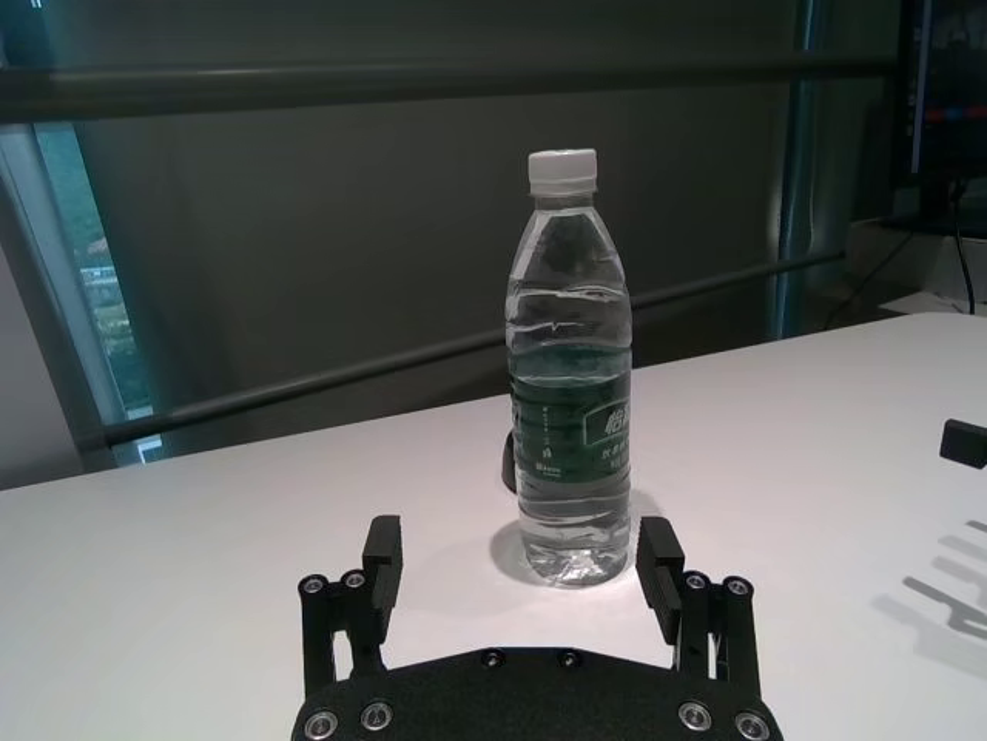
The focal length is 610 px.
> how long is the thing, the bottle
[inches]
8.7 inches
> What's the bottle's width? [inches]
2.4 inches
